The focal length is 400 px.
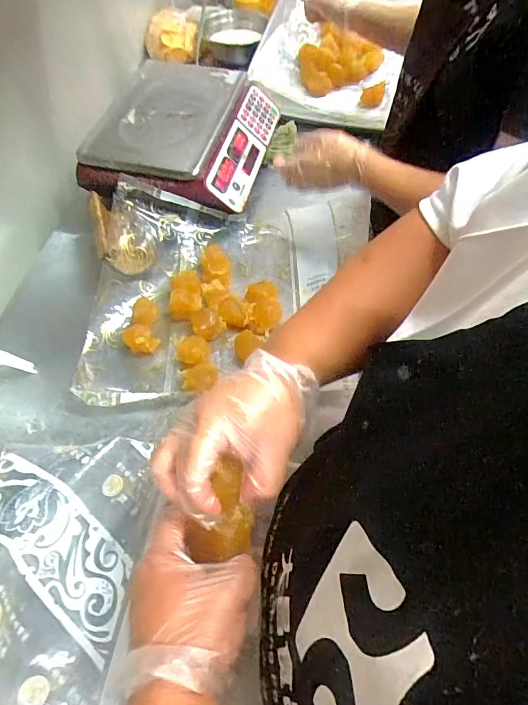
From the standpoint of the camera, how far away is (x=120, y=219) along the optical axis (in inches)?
26.25

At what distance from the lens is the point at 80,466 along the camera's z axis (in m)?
0.539

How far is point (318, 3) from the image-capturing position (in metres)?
0.886

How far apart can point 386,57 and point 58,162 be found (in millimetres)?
782

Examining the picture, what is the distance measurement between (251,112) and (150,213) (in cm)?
35.6

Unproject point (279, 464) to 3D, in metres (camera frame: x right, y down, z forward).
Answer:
(0.012, 0.083, 0.294)

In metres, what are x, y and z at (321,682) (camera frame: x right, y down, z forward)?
(0.029, 0.164, 0.197)

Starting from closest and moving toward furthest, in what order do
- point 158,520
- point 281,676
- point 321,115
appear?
1. point 281,676
2. point 158,520
3. point 321,115

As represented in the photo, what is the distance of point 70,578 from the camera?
1.541 ft

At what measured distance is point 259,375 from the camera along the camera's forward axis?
12.19 inches

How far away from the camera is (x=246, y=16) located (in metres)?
1.201

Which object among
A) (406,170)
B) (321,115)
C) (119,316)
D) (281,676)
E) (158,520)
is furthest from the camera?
(321,115)

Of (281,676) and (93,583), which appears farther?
(93,583)

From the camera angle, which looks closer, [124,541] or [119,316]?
[124,541]

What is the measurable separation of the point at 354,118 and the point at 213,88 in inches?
13.16

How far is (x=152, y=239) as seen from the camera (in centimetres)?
68.7

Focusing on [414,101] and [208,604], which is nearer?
[208,604]

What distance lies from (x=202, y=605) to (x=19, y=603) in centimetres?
33.0

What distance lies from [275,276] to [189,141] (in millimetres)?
303

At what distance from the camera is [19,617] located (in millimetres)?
444

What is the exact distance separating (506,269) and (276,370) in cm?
16.4

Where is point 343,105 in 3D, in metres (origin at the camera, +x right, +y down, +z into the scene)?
(0.192, -0.596, 0.956)

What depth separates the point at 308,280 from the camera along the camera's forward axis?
2.242ft
